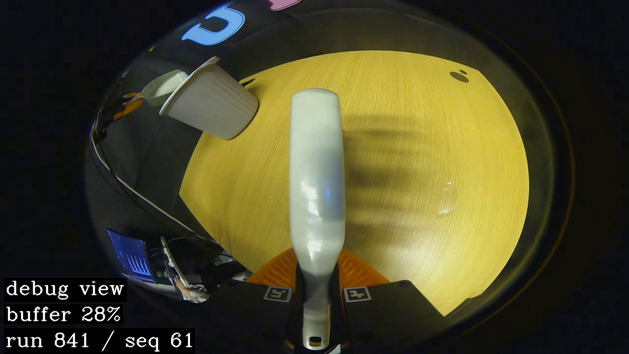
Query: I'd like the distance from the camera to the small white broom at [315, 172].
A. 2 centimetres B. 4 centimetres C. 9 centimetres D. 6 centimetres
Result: C.
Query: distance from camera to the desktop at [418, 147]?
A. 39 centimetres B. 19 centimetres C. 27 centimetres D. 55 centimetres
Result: B.
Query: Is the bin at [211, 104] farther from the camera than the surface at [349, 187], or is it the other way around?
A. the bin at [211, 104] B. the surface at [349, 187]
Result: A.
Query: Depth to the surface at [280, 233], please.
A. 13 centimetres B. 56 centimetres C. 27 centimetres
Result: C.
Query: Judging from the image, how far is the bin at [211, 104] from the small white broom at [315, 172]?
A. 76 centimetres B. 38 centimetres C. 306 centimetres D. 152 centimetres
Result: B.
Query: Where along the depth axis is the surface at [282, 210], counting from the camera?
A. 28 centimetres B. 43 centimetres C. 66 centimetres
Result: A.
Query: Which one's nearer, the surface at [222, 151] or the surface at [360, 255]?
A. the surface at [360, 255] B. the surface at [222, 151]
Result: A.
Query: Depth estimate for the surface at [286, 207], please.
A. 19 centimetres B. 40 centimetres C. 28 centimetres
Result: C.
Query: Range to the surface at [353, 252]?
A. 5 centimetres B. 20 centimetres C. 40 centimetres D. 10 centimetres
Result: B.
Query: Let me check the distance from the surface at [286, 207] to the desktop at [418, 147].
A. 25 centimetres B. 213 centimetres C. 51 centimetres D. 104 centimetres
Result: A.
